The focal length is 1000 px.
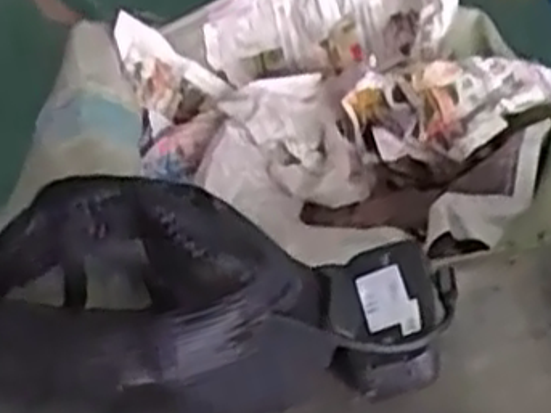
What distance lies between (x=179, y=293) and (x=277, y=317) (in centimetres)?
5.6

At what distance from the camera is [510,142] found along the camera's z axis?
3.099 ft

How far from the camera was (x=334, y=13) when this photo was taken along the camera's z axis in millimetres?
1209

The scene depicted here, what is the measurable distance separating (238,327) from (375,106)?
1.661 feet

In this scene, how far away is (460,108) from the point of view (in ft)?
3.247

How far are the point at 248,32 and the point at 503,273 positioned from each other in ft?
2.099

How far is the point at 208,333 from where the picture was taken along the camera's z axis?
1.745ft

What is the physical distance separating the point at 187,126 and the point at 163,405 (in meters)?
0.547

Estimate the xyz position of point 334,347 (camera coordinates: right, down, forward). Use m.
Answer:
(0.033, 0.080, 0.561)

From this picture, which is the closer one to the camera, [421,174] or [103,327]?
[103,327]

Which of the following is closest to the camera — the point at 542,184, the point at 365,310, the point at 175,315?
the point at 175,315

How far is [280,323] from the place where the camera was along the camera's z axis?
0.545 metres

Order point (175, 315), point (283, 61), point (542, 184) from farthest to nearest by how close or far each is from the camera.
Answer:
point (283, 61) → point (542, 184) → point (175, 315)

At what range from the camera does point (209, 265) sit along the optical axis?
0.543 meters

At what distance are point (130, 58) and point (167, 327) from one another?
1.805 feet

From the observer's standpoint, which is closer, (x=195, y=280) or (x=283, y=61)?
(x=195, y=280)

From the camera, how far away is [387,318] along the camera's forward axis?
0.580 metres

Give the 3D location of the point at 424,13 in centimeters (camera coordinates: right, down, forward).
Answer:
(16.0, -20.7, 113.3)

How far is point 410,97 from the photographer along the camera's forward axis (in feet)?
3.212

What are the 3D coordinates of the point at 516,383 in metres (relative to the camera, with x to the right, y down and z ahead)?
(0.142, 0.105, 0.597)

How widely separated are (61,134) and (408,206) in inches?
13.81

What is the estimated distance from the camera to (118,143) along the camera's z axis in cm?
101.2

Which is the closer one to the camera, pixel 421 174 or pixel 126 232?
pixel 126 232
